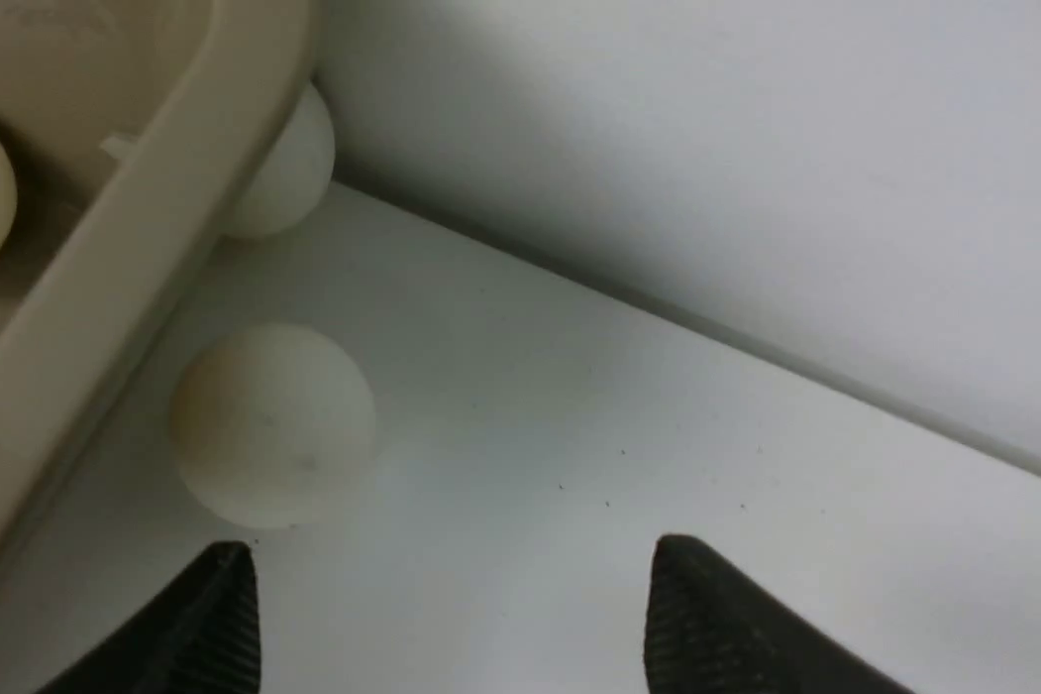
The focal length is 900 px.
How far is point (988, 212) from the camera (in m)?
0.153
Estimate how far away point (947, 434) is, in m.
0.207
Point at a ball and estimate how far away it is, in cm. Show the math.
Position in the image: (281, 196)
Endpoints: (257, 238), (329, 115)
Size in pixels = sqrt((329 - 257)**2 + (238 - 115)**2) = 143 px
Physical size ~ 3.1 cm
Depth = focal length * physical size / size in pixels = 900 * 3.1 / 143 = 19.5 cm
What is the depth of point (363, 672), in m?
0.183
